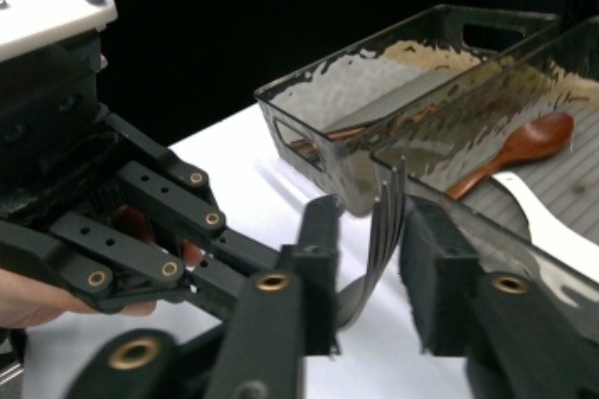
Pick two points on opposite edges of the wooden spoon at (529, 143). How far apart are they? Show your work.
Actual span ~ 9.9 cm
Edge pixels: (467, 175), (572, 122)
Apparent span = sqrt((572 - 467)**2 + (175 - 122)**2) = 118 px
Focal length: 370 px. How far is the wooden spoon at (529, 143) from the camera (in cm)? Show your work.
Distance from the camera = focal length * actual span / apparent span = 370 * 9.9 / 118 = 31.0 cm
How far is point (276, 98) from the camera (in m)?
0.371
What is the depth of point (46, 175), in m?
0.135
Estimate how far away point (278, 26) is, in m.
0.914
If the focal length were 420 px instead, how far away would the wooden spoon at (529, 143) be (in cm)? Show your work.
Distance from the camera = focal length * actual span / apparent span = 420 * 9.9 / 118 = 35.2 cm
